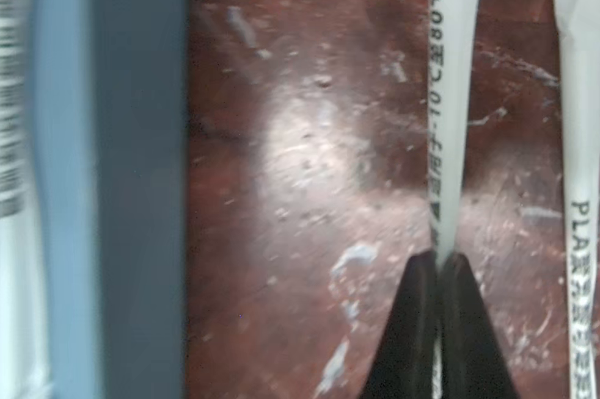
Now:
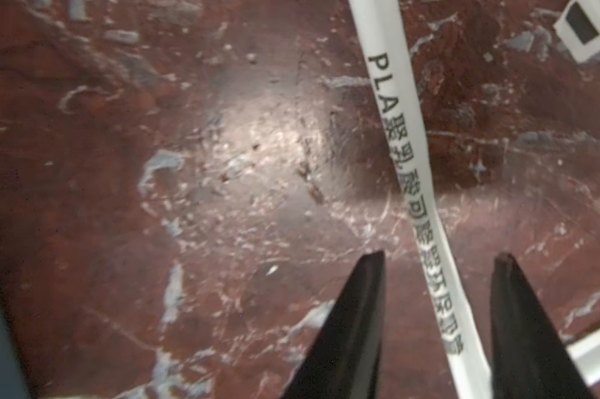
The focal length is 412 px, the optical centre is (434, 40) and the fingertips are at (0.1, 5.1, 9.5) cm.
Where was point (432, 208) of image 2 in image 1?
[589, 336]
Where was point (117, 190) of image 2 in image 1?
[311, 269]
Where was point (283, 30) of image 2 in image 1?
[494, 161]
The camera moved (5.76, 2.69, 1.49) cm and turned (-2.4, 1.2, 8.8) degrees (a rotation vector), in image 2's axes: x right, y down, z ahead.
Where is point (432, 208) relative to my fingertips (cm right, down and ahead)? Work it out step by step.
Same point in image 1: (589, 336)
Lens distortion: small
Corrected for the turn = (589, 336) rotated by (2.4, -1.2, -8.8) degrees = (616, 283)
Shift in x = 616 - 432 = 184 px
Pixels from centre = 616 - 434 = 182 px
Depth = (focal length * move right - pixels from centre * move ahead) / shift = (412 * 5.76 - 182 * 1.49) / 184 = (2373.12 - 271.18) / 184 = 2101.94 / 184 = 11.4 cm
Right of the camera: about 0.0 cm
Down from the camera: about 4.4 cm
From the fingertips = (right, down, depth) - fingertips = (0.0, 4.4, 11.4) - (0.1, 5.1, 9.5) = (-0.1, -0.7, 1.9) cm
Between the fingers? no
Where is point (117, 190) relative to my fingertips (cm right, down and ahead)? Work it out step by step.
Same point in image 1: (311, 269)
Lens distortion: small
Corrected for the turn = (311, 269) rotated by (2.4, -1.2, -8.8) degrees = (339, 264)
Shift in x = 339 - 117 = 222 px
Pixels from centre = 339 - 434 = -95 px
Depth = (focal length * move right - pixels from centre * move ahead) / shift = (412 * 5.76 - (-95) * 1.49) / 222 = (2373.12 - (-141.55)) / 222 = 2514.67 / 222 = 11.3 cm
Right of the camera: about -8.7 cm
Down from the camera: about 3.8 cm
From the fingertips = (right, down, depth) - fingertips = (-8.7, 3.8, 11.3) - (0.1, 5.1, 9.5) = (-8.8, -1.3, 1.8) cm
Between the fingers? no
